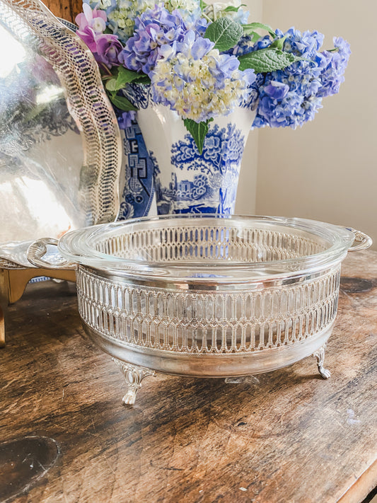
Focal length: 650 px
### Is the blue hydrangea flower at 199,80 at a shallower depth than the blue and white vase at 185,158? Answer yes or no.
yes

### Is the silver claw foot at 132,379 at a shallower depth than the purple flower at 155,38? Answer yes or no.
yes

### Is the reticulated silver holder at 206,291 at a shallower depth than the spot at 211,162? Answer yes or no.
yes

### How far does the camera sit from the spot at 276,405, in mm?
581 mm

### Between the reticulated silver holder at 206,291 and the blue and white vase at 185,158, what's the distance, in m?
0.332 m

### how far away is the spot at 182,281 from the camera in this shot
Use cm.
53.5 cm

